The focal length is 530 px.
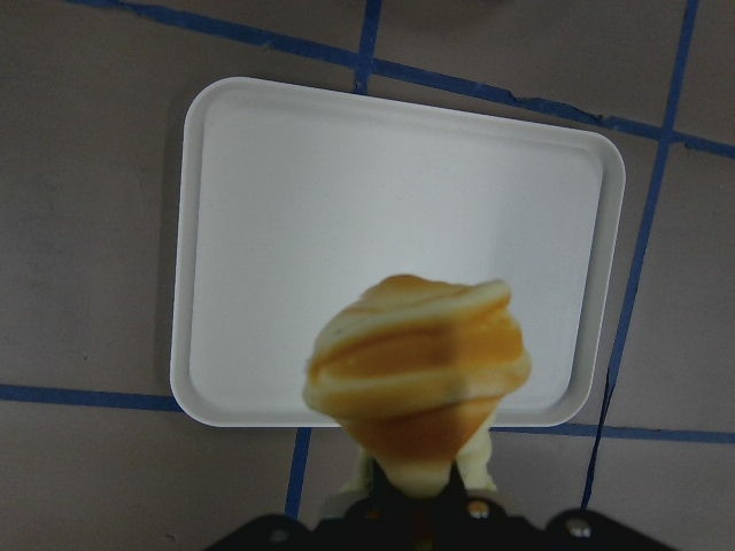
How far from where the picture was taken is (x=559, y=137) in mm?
383

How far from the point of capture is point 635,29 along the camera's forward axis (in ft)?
1.262

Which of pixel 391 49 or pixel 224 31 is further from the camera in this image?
pixel 391 49

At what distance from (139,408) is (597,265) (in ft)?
1.119

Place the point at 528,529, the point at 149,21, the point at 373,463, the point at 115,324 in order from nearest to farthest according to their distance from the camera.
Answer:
the point at 528,529, the point at 373,463, the point at 149,21, the point at 115,324

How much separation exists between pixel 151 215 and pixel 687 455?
46.9cm

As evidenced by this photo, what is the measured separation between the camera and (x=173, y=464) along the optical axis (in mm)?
358

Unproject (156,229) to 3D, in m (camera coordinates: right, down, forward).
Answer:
(-0.133, -0.029, 0.333)

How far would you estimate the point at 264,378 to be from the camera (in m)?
0.361

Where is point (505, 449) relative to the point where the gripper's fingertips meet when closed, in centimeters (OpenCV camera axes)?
(9.4, 7.8, 25.5)

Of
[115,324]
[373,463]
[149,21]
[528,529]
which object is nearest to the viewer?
[528,529]

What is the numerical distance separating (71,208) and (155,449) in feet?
0.537

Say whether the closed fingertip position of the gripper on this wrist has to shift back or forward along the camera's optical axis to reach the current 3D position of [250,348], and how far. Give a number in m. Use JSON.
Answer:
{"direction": "forward", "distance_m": 0.196}

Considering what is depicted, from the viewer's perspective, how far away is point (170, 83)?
0.322m

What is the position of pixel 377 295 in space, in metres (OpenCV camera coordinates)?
(0.002, 0.005, 0.135)

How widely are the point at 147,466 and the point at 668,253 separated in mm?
416

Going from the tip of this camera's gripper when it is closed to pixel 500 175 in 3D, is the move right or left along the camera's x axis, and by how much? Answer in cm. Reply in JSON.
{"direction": "right", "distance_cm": 8.0}

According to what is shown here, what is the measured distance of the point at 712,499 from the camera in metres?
0.472

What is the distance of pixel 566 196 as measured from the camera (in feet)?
1.285

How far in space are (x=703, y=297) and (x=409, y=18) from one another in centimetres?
32.1

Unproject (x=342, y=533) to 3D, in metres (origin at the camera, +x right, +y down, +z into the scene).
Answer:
(-0.006, 0.052, 0.109)

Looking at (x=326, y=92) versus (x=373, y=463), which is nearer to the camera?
(x=373, y=463)

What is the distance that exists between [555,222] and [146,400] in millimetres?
310

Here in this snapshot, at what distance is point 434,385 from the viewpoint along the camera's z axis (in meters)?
0.119

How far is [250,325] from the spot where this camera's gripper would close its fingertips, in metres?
0.215

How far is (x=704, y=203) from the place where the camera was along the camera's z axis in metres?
0.422

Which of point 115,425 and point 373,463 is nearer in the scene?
point 373,463
